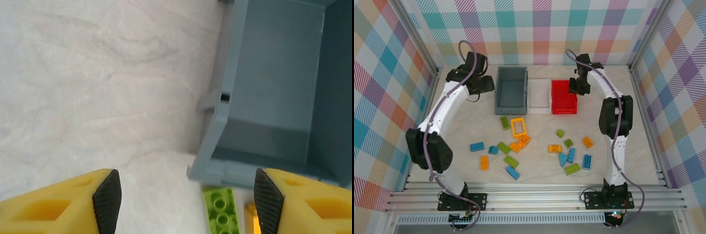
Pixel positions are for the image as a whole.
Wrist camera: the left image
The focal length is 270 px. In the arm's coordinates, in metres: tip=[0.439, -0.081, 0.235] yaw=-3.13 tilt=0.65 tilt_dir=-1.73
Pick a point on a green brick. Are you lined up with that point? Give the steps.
Green brick: at (221, 217)
Spot straight below the gripper: (162, 148)
Gap right in the image ≈ 0.061 m
Gap up in the image ≈ -0.071 m
Image right, in the arm's axes = (cos(yaw), sin(yaw)) = (cos(-3.13), sin(-3.13)) = (-1.000, -0.012)
Image up, in the arm's axes = (-sin(yaw), cos(yaw)) = (0.012, -1.000)
Move = gap right × image right + gap up × image up = 0.061 × (-1.000, -0.012) + (-0.071) × (0.012, -1.000) = (-0.062, 0.070) m
Goal = tip + move = (0.439, -0.081) + (-0.062, 0.070) = (0.377, -0.011) m
Length of the move = √((-0.062)² + 0.070²) = 0.094 m
Lined up (within 0.02 m)? 0.094 ≥ 0.02, so no
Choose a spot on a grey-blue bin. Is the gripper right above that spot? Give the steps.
Grey-blue bin: at (312, 54)
Spot straight below the gripper: (162, 148)
Gap right in the image ≈ 0.184 m
Gap up in the image ≈ 0.111 m
Image right, in the arm's axes = (cos(yaw), sin(yaw)) = (cos(-3.13), sin(-3.13)) = (-1.000, -0.012)
Image up, in the arm's axes = (-sin(yaw), cos(yaw)) = (0.012, -1.000)
Move = gap right × image right + gap up × image up = 0.184 × (-1.000, -0.012) + 0.111 × (0.012, -1.000) = (-0.183, -0.113) m
Goal = tip + move = (0.439, -0.081) + (-0.183, -0.113) = (0.256, -0.194) m
Length of the move = √((-0.183)² + (-0.113)²) = 0.215 m
Lined up (within 0.02 m)? 0.215 ≥ 0.02, so no
